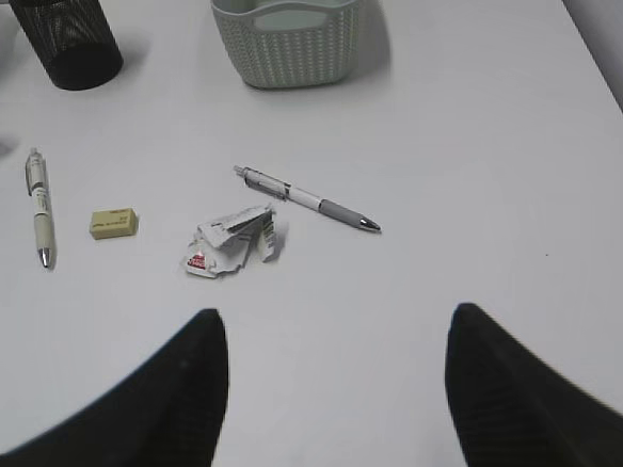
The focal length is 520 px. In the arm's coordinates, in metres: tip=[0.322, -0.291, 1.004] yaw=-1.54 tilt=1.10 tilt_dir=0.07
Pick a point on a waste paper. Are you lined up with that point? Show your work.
Waste paper: pixel (230, 239)
Where the gripper would land if lowered straight down: below the image
Gap right in the image ≈ -0.091 m
Gap up in the image ≈ 0.191 m
Image right, in the arm's axes = (cos(yaw), sin(yaw)) = (cos(-1.54), sin(-1.54)) = (0.031, -1.000)
Image up, in the arm's axes = (-sin(yaw), cos(yaw)) = (1.000, 0.031)
Move = gap right · image right + gap up · image up = -0.091 · (0.031, -1.000) + 0.191 · (1.000, 0.031) = (0.188, 0.097) m
New position = tip + move = (0.322, -0.291) + (0.188, 0.097) = (0.510, -0.194) m
Length of the move = √(0.188² + 0.097²) = 0.212 m
Lined up (within 0.02 m)? 0.212 ≥ 0.02, so no
